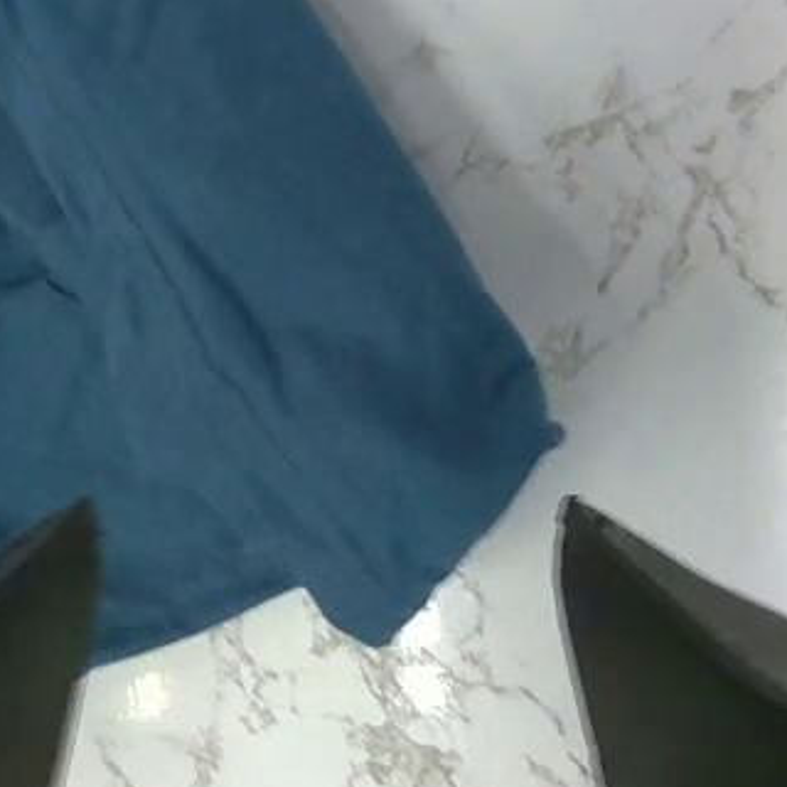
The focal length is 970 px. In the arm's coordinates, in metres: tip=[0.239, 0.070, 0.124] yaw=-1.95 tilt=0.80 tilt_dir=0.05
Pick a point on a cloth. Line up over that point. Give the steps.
Cloth: pixel (136, 97)
Spot straight below the gripper: (438, 451)
Error right in the picture ≈ -0.076 m
Error up in the picture ≈ 0.077 m
Picture right, in the arm's axes = (cos(yaw), sin(yaw)) = (cos(-1.95), sin(-1.95)) = (-0.370, -0.929)
Picture up, in the arm's axes = (-sin(yaw), cos(yaw)) = (0.929, -0.370)
Move = error right × picture right + error up × picture up = -0.076 × (-0.370, -0.929) + 0.077 × (0.929, -0.370) = (0.100, 0.042) m
Goal = tip + move = (0.239, 0.070) + (0.100, 0.042) = (0.339, 0.112) m
Length of the move = √(0.100² + 0.042²) = 0.108 m
Lined up to begin with (within 0.02 m)? 0.108 ≥ 0.02, so no
